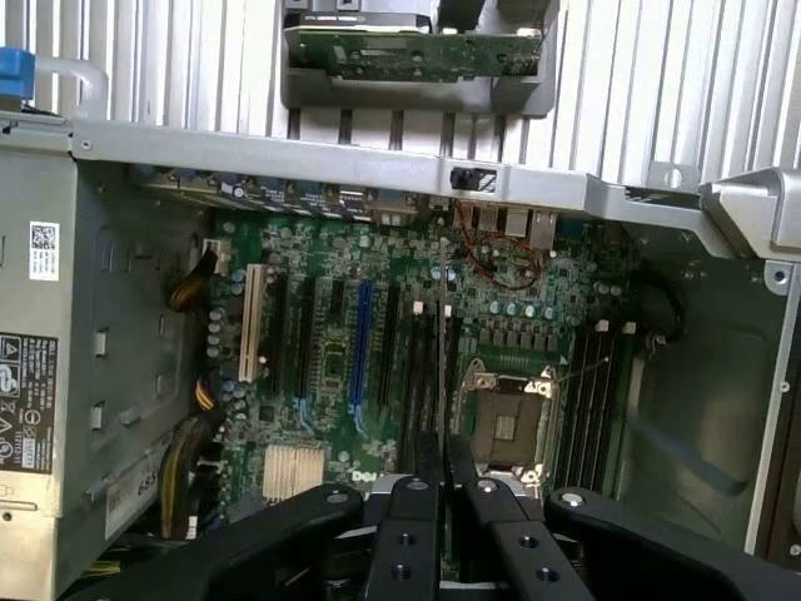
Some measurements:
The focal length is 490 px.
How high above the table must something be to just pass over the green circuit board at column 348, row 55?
Roughly 0.079 m
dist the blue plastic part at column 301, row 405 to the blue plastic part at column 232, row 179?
Roughly 0.177 m
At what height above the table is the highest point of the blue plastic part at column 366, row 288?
Roughly 0.017 m
